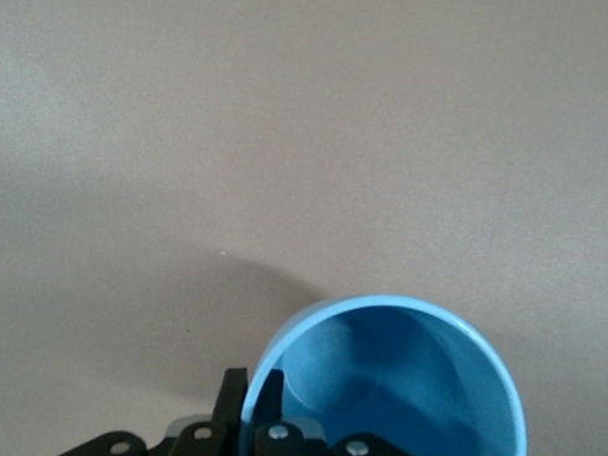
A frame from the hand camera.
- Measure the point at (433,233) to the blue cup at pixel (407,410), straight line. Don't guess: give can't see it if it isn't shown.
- 8.9cm
